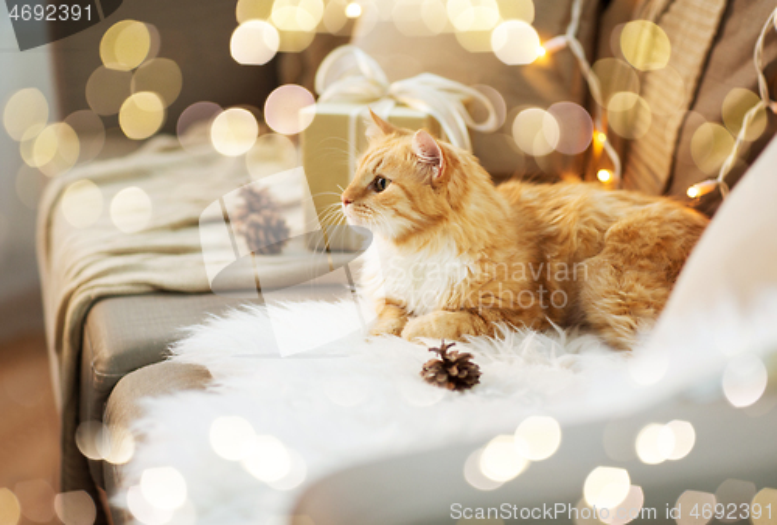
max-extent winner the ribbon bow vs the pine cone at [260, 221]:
the ribbon bow
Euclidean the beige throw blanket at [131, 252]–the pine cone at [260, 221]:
30.2 cm
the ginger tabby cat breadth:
18.5 cm
